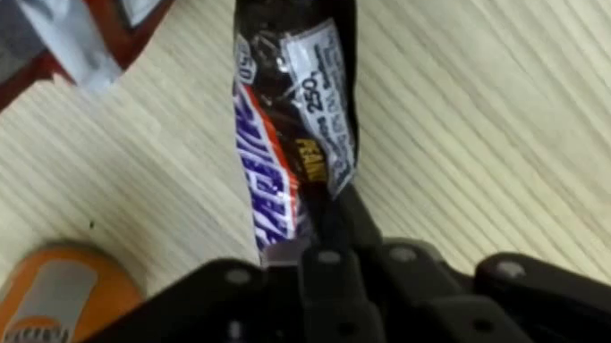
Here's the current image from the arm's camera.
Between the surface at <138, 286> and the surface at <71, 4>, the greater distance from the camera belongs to the surface at <138, 286>.
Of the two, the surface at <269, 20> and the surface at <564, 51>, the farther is the surface at <564, 51>.
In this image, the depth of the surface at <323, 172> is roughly 15.8 centimetres.
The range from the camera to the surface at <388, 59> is 21.9 centimetres.
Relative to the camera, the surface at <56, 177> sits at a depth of 23.2 centimetres.
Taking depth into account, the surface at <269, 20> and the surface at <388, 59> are 7.9 centimetres apart.
